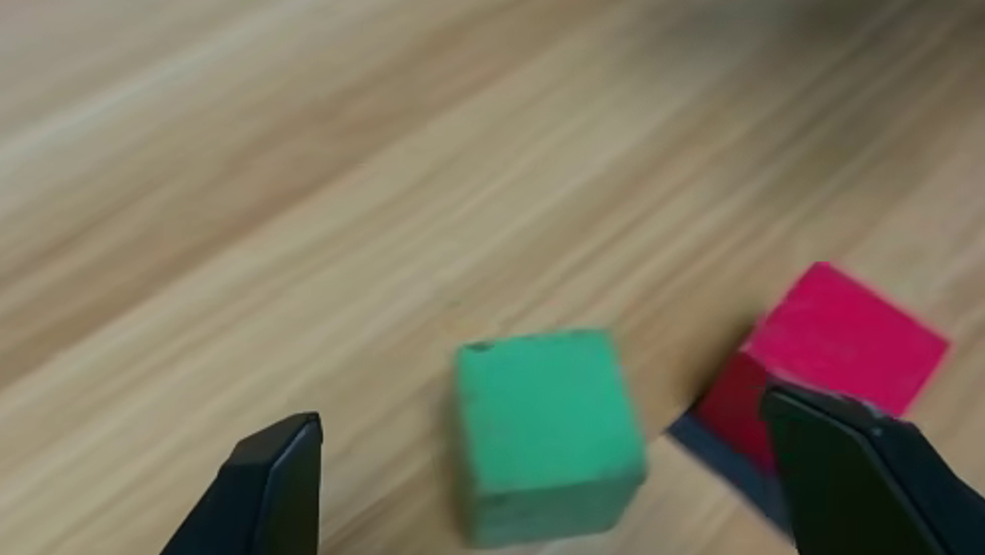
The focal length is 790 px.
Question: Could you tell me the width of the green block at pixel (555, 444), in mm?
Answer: approximately 42 millimetres

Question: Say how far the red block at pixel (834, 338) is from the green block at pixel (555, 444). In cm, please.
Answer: approximately 7.9 centimetres

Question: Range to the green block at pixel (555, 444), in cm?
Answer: approximately 18.3 centimetres

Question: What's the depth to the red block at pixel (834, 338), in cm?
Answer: approximately 19.9 centimetres

